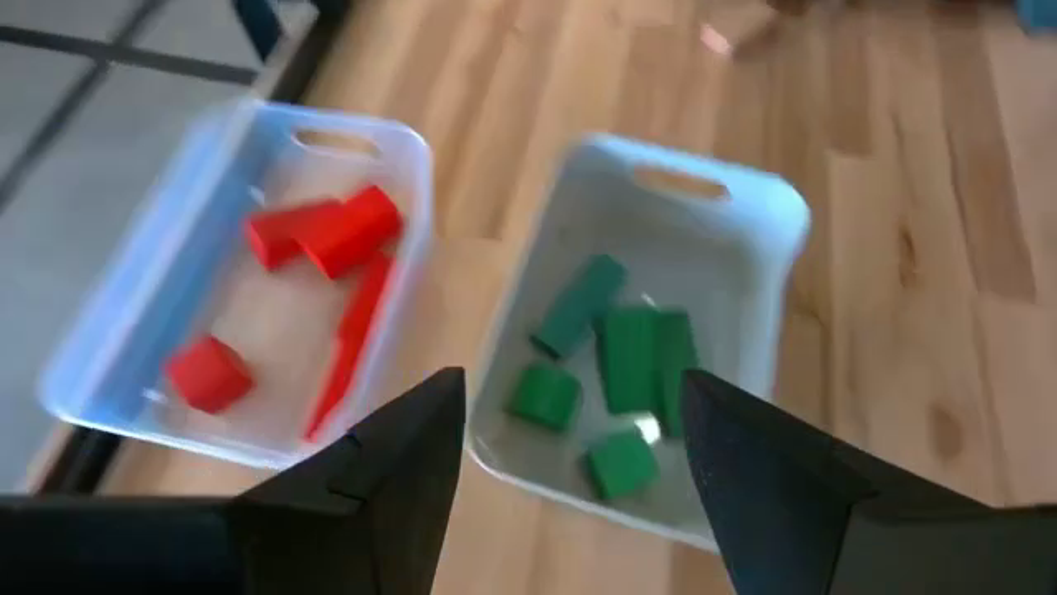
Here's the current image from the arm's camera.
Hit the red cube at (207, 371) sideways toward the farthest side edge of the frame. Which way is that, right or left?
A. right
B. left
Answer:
A
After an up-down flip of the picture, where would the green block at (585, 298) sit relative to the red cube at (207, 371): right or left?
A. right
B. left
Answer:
A
